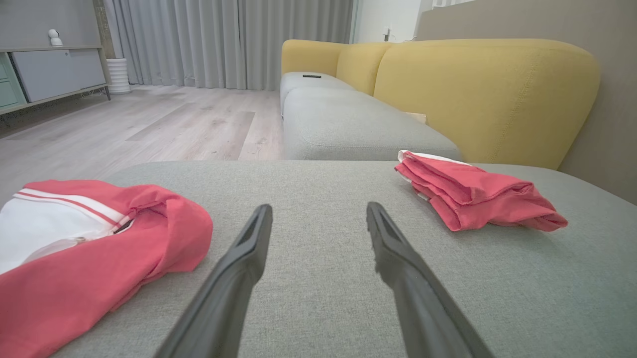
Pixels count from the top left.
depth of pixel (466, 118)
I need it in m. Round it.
Around 0.84 m.
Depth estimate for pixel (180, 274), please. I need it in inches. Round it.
Approximately 9 in.
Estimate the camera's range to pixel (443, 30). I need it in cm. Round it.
146 cm from the camera.
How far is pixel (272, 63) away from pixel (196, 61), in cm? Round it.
Straight line: 105 cm.
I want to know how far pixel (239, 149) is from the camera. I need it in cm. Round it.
It's 151 cm away.
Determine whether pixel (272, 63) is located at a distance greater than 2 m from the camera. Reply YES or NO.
YES
